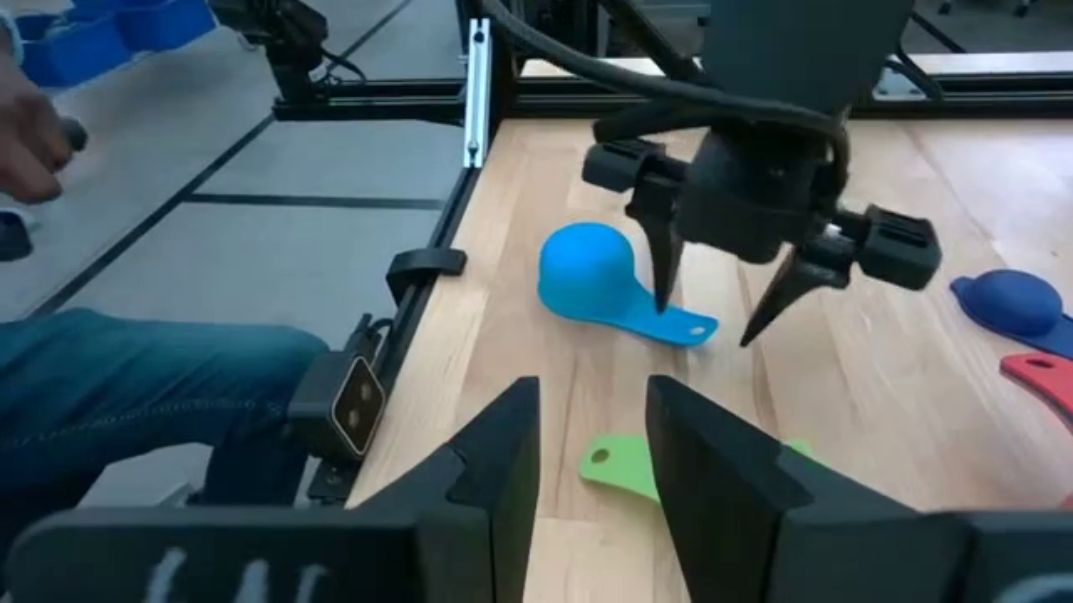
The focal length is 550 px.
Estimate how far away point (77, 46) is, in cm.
245.3
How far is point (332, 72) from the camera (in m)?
0.650
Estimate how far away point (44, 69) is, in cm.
236.7
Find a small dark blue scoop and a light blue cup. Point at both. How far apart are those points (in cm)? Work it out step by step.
Small dark blue scoop: pixel (1011, 300), depth ≈ 33.7 cm
Light blue cup: pixel (590, 287), depth ≈ 36.2 cm
Difference in the image plane ≈ 26.2 cm
Depth difference = 36.2 - 33.7 = 2.5 cm
Straight-line distance = √(difference in the image plane² + depth difference²) = √(26.2² + 2.5²) = 26.3 cm
